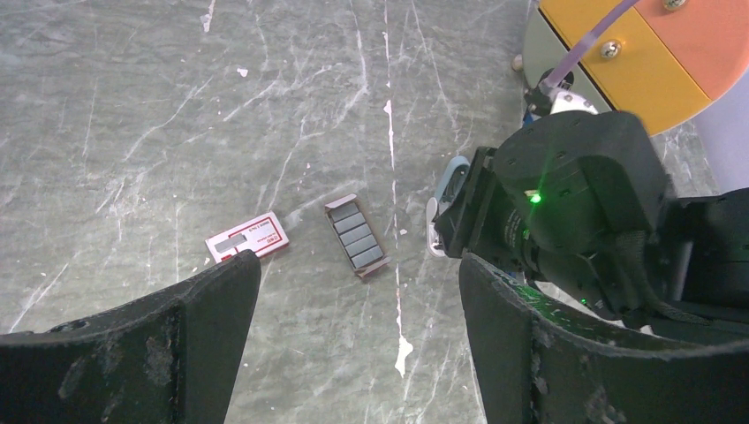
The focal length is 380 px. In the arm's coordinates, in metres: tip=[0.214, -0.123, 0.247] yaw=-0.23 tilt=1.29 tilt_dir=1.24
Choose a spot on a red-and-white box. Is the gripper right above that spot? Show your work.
Red-and-white box: pixel (258, 236)
Going straight down, the gripper lands at: (283, 323)
Error right in the image ~ -0.034 m
Error up in the image ~ 0.077 m
Image right, in the arm's axes = (cos(yaw), sin(yaw)) = (cos(-0.23), sin(-0.23)) = (0.974, -0.228)
Image up, in the arm's axes = (-sin(yaw), cos(yaw)) = (0.228, 0.974)
Move = error right * image right + error up * image up = -0.034 * (0.974, -0.228) + 0.077 * (0.228, 0.974) = (-0.016, 0.083) m
New position = tip + move = (0.214, -0.123) + (-0.016, 0.083) = (0.198, -0.040) m
Length of the move = sqrt((-0.016)**2 + 0.083**2) = 0.085 m
Lined up (within 0.02 m)? 0.085 >= 0.02, so no
